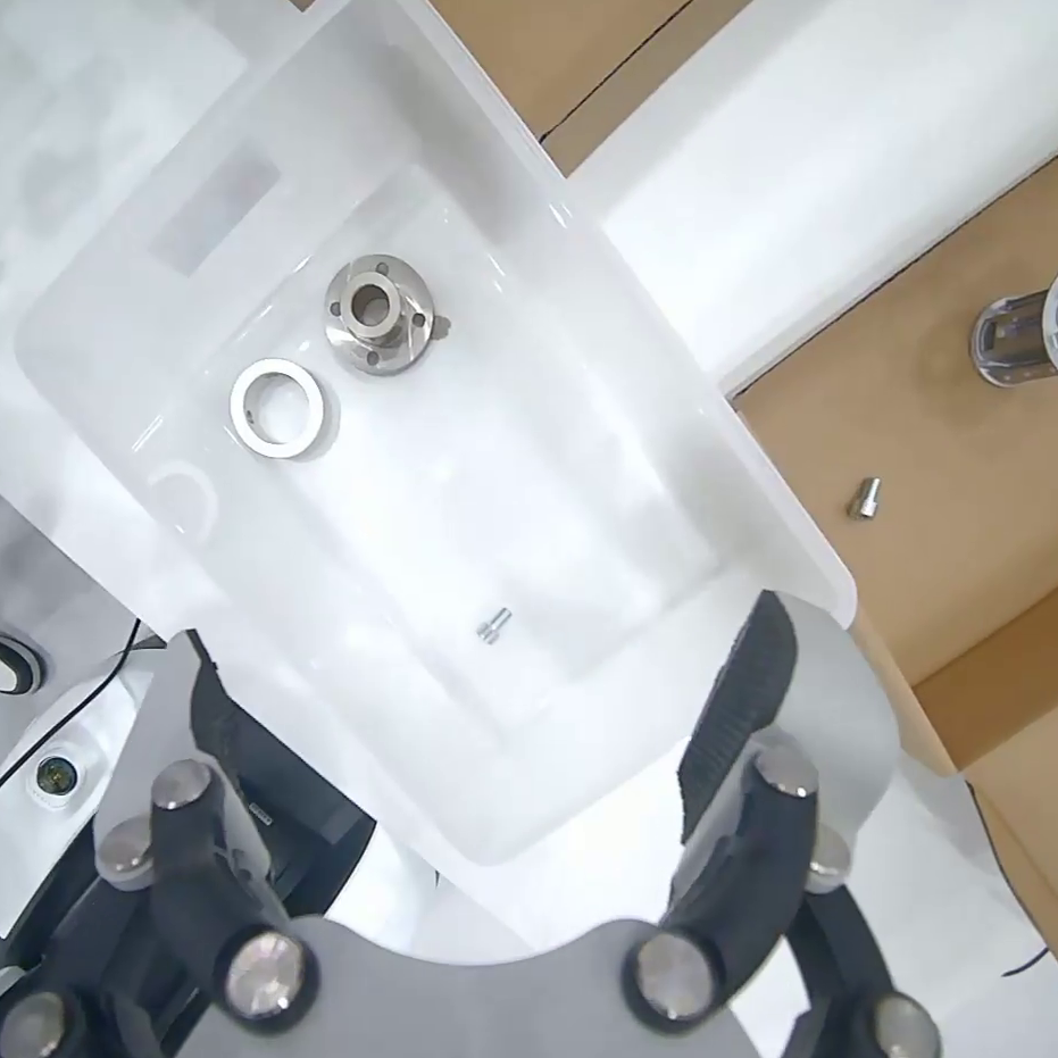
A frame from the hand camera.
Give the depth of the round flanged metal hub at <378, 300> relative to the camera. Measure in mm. approx. 277 millimeters
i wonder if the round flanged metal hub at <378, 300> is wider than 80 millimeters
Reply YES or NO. NO
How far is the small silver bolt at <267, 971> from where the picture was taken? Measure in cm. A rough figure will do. approx. 6 centimeters
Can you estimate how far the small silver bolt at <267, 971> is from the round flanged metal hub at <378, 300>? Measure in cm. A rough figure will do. approx. 29 centimeters
